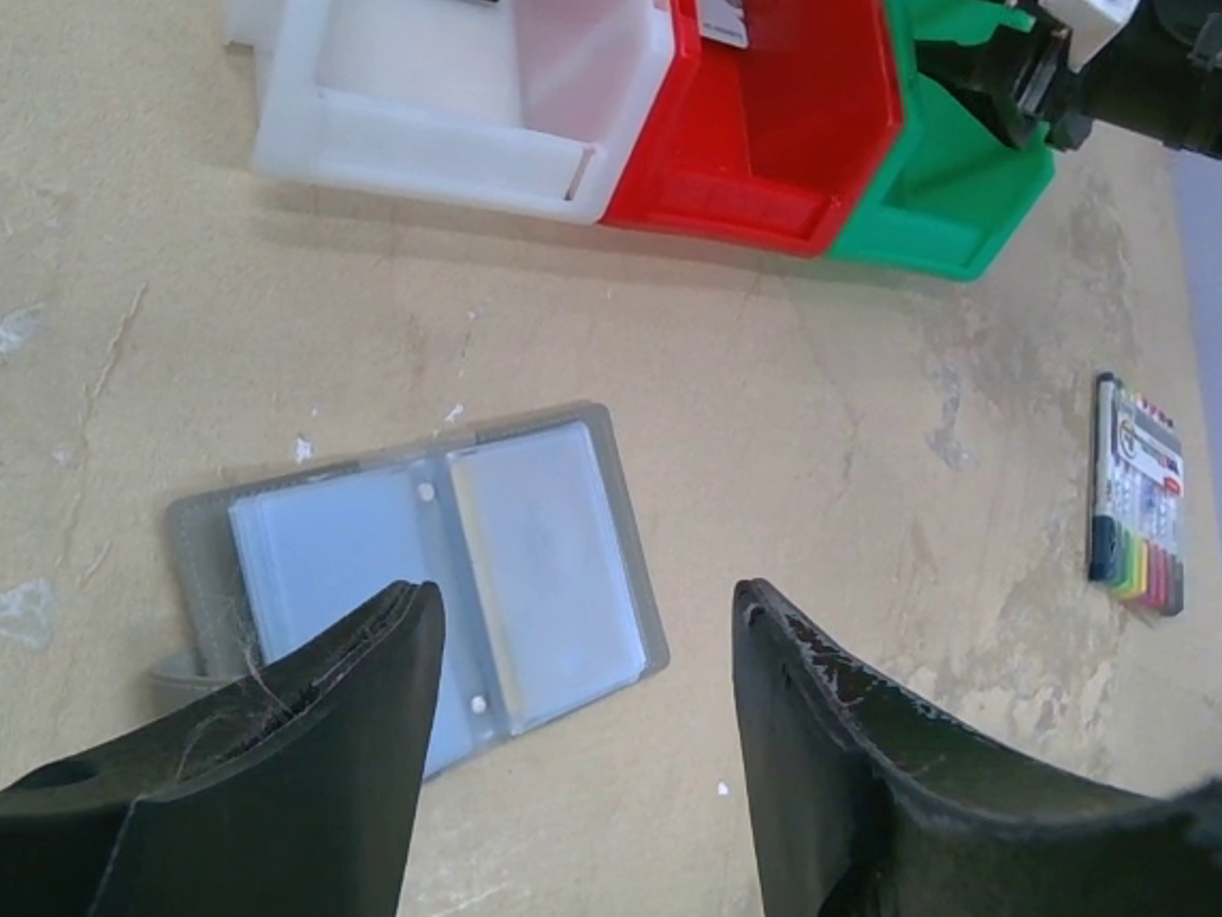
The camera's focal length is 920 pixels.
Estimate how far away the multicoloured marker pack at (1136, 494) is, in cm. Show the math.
Actual size ≈ 14.4 cm
Edges: (1136, 393), (1136, 606)
Size in pixels = 606 - 393 = 213 px
Distance = focal length · actual size / size in pixels = 920 · 14.4 / 213 = 62.2 cm
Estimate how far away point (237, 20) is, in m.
0.275
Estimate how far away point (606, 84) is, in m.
0.303
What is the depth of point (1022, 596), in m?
0.518
